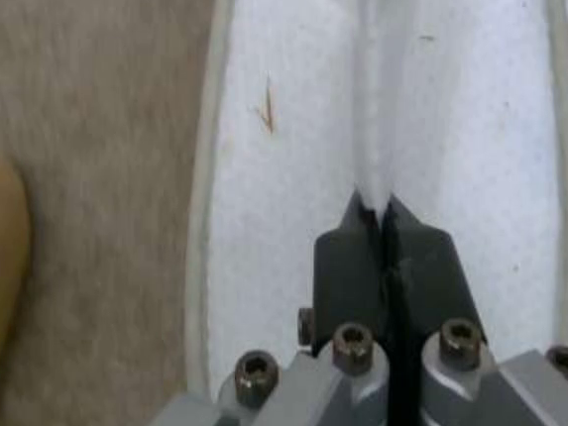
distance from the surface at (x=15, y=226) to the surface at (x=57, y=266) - 1.5 cm
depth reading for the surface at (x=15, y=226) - 15.8 cm
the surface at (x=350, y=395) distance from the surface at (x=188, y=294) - 8.4 cm
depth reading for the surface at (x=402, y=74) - 15.6 cm
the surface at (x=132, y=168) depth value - 16.7 cm
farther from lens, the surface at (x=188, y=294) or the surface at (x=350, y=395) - the surface at (x=188, y=294)
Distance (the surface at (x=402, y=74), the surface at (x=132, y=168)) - 9.4 cm
